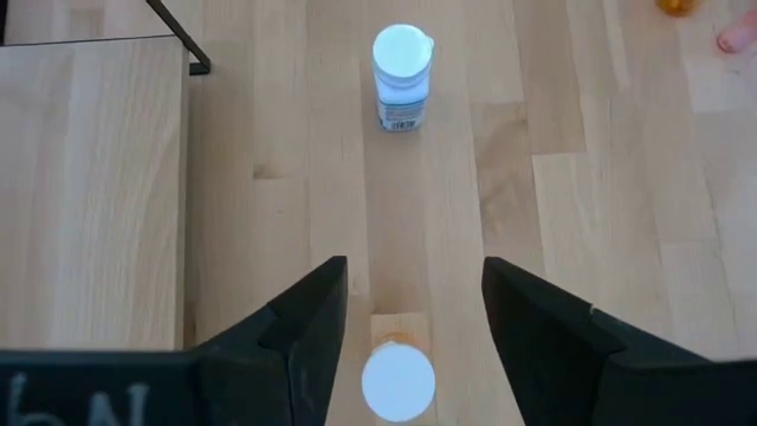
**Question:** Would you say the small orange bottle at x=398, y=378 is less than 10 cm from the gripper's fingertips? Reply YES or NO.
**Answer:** NO

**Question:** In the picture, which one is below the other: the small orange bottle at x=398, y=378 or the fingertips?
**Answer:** the small orange bottle at x=398, y=378

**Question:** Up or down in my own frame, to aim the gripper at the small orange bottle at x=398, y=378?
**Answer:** down

